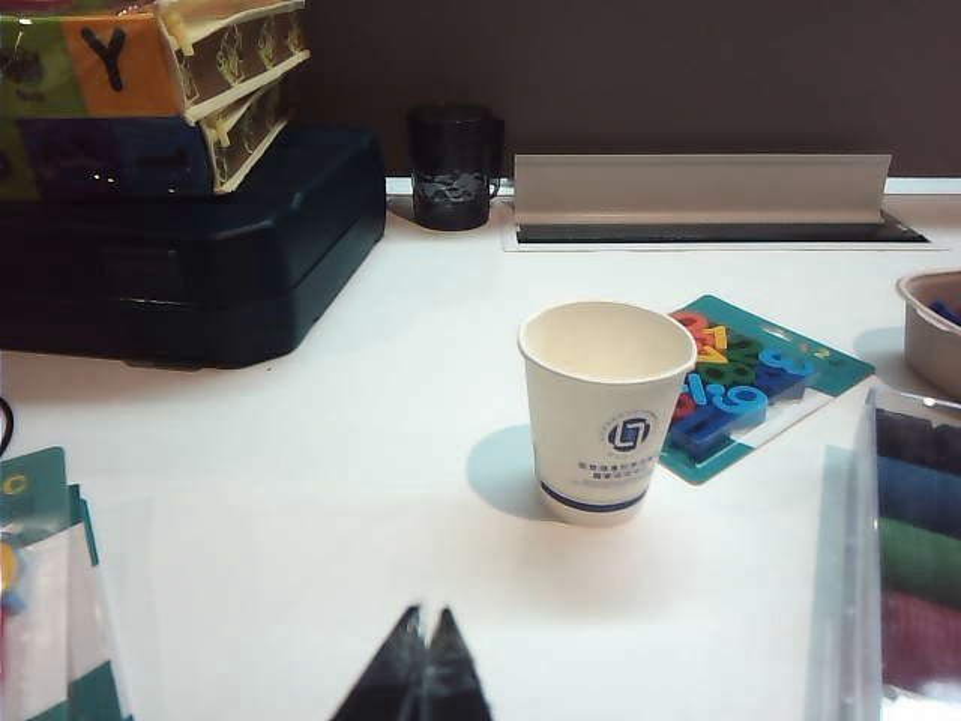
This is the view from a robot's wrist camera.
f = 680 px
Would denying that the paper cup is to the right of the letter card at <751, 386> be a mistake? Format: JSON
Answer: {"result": "no"}
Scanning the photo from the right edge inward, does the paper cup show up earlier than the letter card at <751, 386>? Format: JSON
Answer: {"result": "no"}
